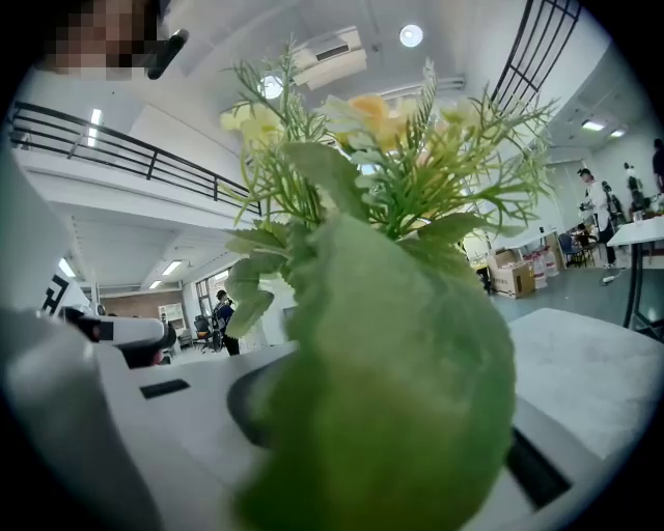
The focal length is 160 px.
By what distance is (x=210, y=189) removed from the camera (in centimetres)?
246.5

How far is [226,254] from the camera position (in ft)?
13.802

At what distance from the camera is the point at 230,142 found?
310.5 cm

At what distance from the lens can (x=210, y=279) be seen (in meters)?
5.031

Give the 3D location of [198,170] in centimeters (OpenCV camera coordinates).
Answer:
(-265.6, -180.9, 225.7)

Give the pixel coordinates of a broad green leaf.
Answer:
(394, 394)

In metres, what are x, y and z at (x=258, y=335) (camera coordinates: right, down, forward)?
(-1.788, 1.769, 3.359)

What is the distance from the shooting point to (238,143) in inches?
129.47

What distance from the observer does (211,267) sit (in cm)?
458.2

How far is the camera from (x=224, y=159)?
2.992 meters

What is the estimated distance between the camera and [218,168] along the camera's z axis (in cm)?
277.7
